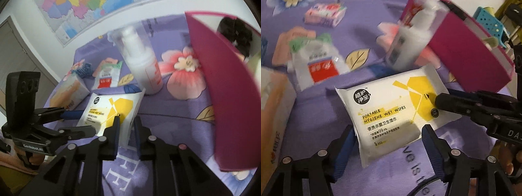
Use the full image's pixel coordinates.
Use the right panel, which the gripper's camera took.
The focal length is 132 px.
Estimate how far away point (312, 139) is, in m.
0.115
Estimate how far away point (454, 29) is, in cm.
20.6
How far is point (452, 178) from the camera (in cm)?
5.3
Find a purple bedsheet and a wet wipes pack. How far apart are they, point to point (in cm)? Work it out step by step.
Purple bedsheet: pixel (321, 99), depth: about 14.0 cm
Wet wipes pack: pixel (395, 105), depth: about 13.3 cm
Difference in the image plane: about 8.6 cm
Depth difference = 14.0 - 13.3 = 0.7 cm
Distance = sqrt(difference in the image plane^2 + depth difference^2) = sqrt(8.6^2 + 0.7^2) = 8.6 cm
